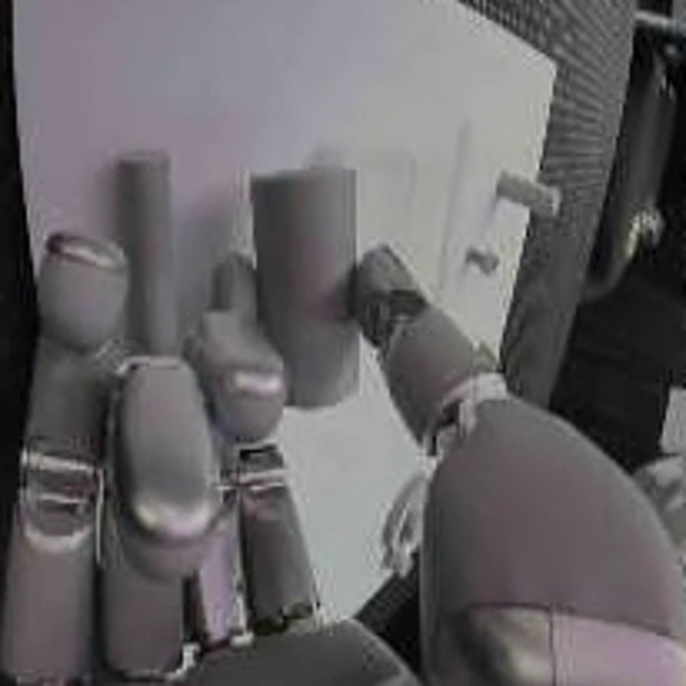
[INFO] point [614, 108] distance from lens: 54.1 cm
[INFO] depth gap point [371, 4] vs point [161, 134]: 4.4 cm
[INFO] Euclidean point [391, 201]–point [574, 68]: 30.4 cm
